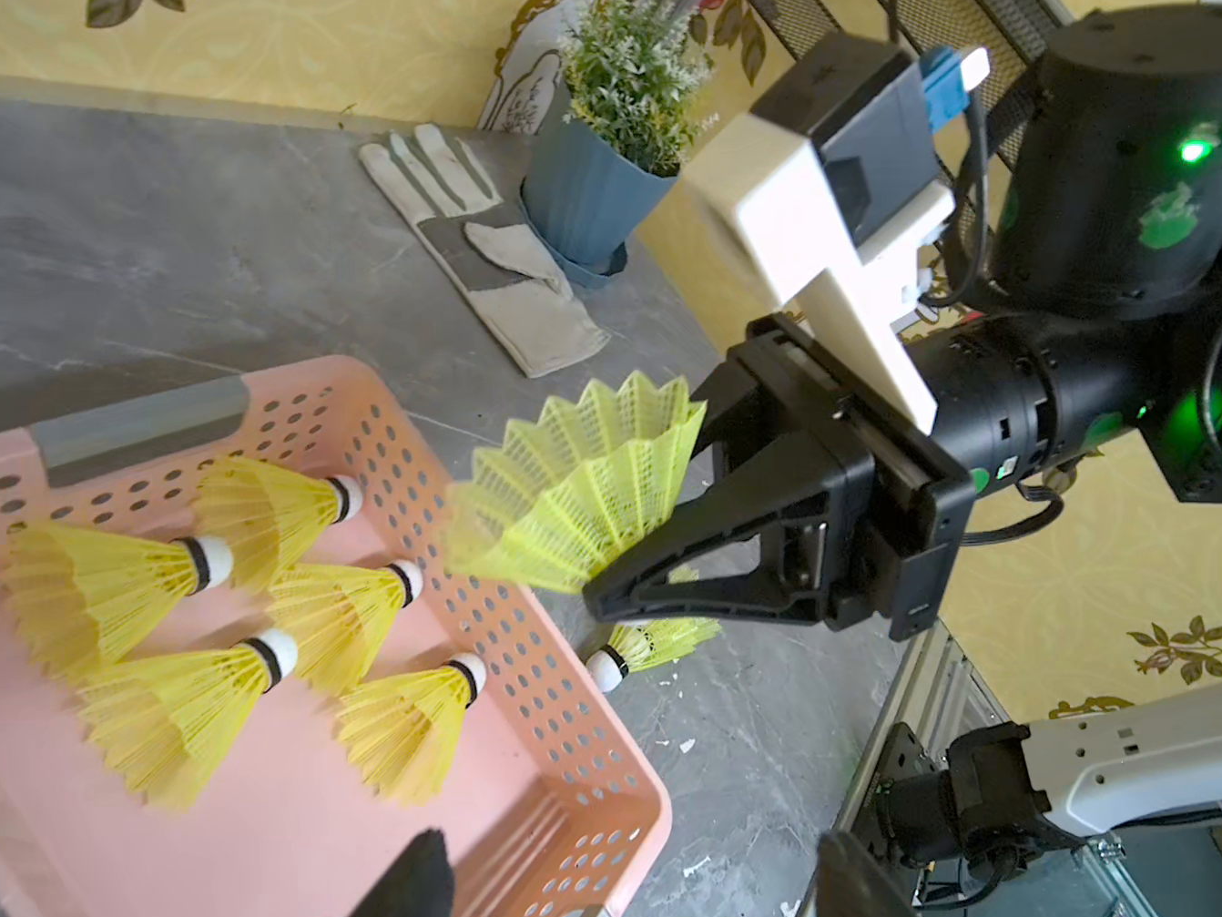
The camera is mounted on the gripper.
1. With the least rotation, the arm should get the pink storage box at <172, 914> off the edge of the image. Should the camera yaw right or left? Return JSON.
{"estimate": "right"}
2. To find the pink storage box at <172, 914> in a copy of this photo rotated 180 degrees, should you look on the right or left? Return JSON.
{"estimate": "right"}
